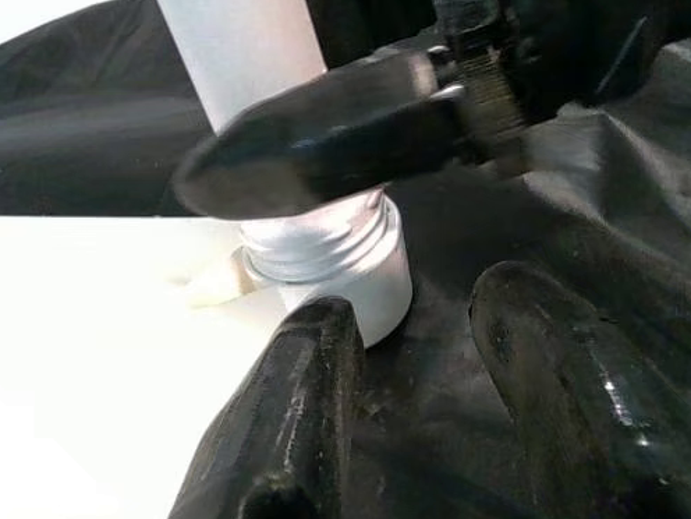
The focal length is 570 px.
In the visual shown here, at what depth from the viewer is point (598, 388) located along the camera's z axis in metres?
0.062

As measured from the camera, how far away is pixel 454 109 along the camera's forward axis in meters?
0.108

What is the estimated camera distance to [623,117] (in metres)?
0.240

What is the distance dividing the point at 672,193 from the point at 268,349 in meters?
0.187

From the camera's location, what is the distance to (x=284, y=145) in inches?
4.26

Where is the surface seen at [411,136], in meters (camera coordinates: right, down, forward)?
(0.013, -0.023, 0.107)

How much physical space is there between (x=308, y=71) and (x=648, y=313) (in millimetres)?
126

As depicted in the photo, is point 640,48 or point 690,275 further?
point 690,275

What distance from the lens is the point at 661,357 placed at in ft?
0.527

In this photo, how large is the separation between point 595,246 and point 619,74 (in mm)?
97

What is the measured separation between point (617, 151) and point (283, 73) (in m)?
0.158

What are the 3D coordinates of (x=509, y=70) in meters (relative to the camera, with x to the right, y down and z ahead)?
(0.033, -0.038, 0.112)

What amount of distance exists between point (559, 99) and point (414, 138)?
0.119ft

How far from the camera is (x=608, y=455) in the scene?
58mm

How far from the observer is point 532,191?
0.221m

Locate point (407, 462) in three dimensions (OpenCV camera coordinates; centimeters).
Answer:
(1.8, 5.7, 16.0)

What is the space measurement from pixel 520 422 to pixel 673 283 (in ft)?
0.399

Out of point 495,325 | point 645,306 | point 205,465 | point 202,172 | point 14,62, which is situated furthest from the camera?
point 14,62

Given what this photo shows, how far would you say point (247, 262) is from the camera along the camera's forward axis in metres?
0.175

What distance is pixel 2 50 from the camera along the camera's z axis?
0.483 metres

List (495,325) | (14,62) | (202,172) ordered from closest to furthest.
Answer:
(495,325)
(202,172)
(14,62)

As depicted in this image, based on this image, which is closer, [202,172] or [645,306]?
[202,172]

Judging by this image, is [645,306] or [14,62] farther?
[14,62]
